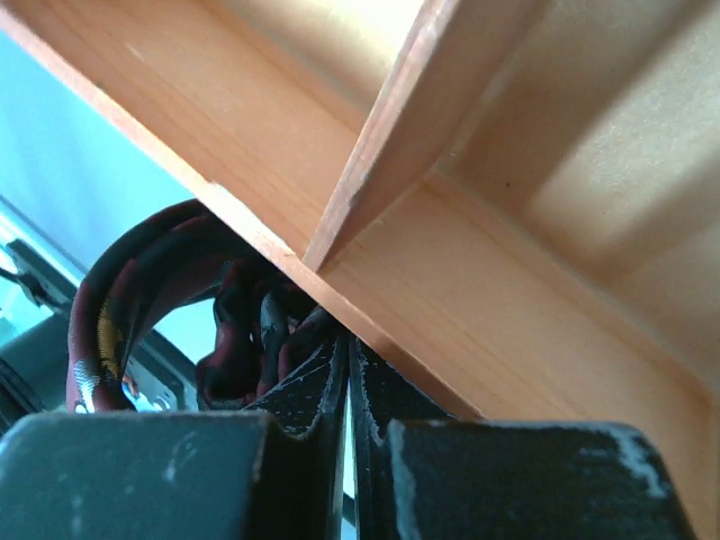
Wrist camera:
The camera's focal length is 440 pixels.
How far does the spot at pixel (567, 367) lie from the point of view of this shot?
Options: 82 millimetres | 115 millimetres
82 millimetres
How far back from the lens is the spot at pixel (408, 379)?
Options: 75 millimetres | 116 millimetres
75 millimetres
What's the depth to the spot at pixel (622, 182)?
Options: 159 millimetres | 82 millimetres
82 millimetres
